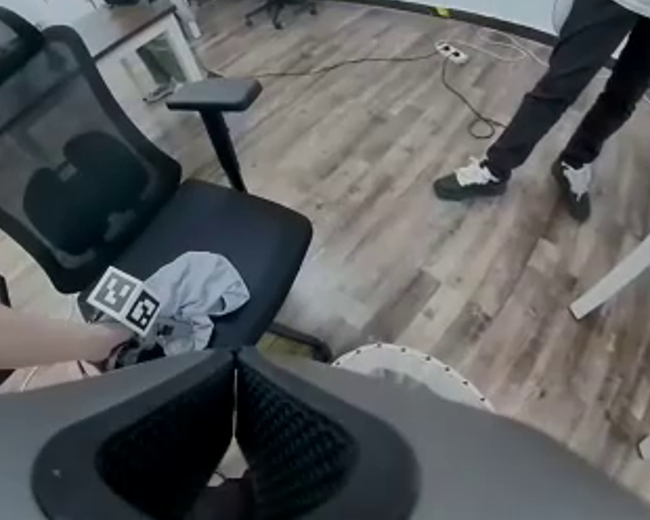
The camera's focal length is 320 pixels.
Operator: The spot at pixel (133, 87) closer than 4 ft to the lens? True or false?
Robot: False.
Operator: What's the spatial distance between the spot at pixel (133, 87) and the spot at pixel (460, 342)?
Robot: 9.2 ft.
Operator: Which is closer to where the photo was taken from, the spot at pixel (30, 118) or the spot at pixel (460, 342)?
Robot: The spot at pixel (30, 118).
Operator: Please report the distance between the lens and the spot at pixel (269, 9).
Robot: 8.1 ft.
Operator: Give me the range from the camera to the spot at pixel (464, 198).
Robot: 4.0 ft.
